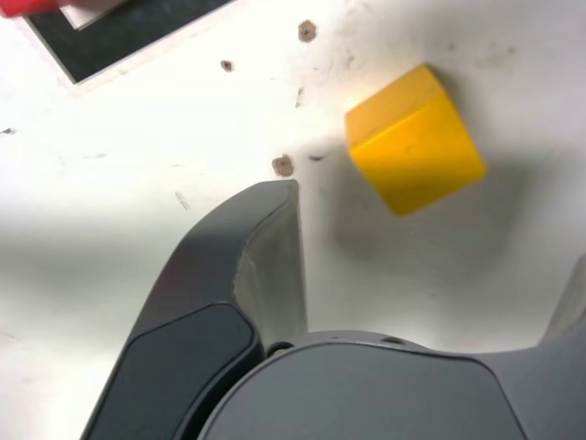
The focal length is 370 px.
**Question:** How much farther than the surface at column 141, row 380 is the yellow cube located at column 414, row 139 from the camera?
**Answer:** around 7.4 cm

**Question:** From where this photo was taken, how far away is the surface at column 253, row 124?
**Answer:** around 18.3 cm

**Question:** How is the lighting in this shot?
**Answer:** Bright, with overexposed areas and soft shadows.

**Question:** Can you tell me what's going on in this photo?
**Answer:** A robot gripper is poised over a scuffed white surface with a yellow block on it.

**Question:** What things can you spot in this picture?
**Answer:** A yellow cube, a dark grey gripper, a white surface with small holes and marks, and part of a black and red item in the top left corner.

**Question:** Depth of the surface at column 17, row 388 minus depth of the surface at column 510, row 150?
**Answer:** around 19.1 cm

